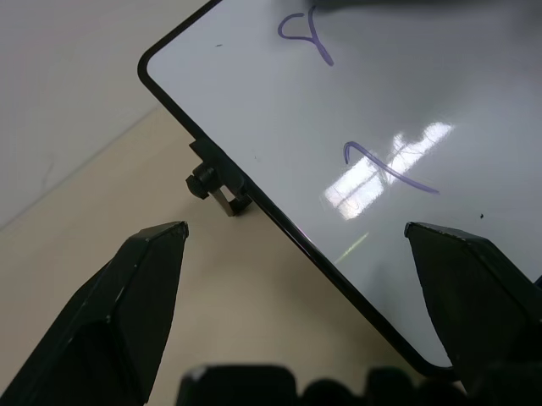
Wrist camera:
Between point <299, 223> and the hooked stroke at <385, 167>, what's the distance?
(A) 7 centimetres
(B) 14 centimetres
(C) 4 centimetres
(D) 10 centimetres
Answer: C
Between point <406, 108> and point <384, 233>, what's the distance? Round it.
Answer: 6 centimetres.
Between point <251, 114> and point <228, 29>, what's the distance?
(A) 36 centimetres
(B) 19 centimetres
(C) 10 centimetres
(D) 5 centimetres
Answer: D
Between point <456, 118> and point <353, 291>, what's the distance?
(A) 15 centimetres
(B) 25 centimetres
(C) 9 centimetres
(D) 5 centimetres
Answer: C
Which is the more distant of point <228, 29> and the hooked stroke at <385, 167>?
(A) point <228, 29>
(B) the hooked stroke at <385, 167>
Answer: A
